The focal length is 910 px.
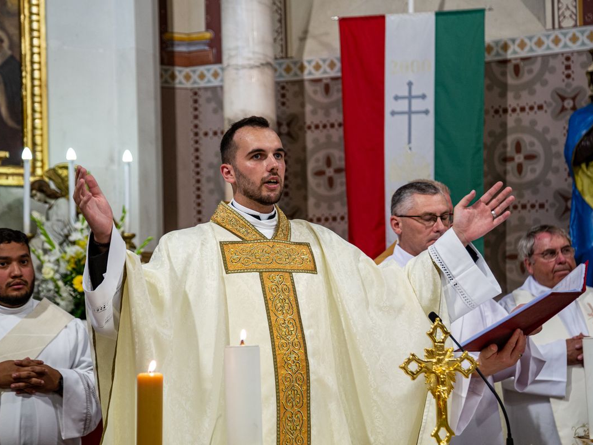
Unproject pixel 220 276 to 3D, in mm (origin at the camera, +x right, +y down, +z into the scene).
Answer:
(-312, 221, 3760)

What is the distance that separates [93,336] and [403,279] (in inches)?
51.4

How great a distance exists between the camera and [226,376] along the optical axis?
241 cm

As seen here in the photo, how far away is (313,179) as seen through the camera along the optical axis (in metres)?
8.21

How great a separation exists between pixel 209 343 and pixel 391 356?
0.76 m

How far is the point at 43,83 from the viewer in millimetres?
7101

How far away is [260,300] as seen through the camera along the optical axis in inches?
148

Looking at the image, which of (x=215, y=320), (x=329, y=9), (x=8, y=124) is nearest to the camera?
(x=215, y=320)

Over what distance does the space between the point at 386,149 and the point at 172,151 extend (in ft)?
6.57

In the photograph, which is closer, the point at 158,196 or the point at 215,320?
the point at 215,320

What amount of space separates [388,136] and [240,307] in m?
4.07

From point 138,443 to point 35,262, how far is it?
15.2 feet

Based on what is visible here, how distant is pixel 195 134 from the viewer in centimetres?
829

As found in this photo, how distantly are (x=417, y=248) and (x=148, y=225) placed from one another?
9.68 ft

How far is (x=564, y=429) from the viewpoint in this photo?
521 centimetres

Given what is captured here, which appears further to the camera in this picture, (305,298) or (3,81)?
(3,81)

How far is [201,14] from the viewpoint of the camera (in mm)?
8370

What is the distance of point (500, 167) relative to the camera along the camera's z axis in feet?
25.9

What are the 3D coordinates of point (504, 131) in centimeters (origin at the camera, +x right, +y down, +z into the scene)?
(181, -79, 792)

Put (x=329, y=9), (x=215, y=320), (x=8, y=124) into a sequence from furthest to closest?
(x=329, y=9) > (x=8, y=124) > (x=215, y=320)

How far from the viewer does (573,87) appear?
780 cm

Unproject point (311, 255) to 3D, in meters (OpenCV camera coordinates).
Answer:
(0.06, 0.14, 3.94)

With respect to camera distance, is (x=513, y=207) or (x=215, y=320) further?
(x=513, y=207)
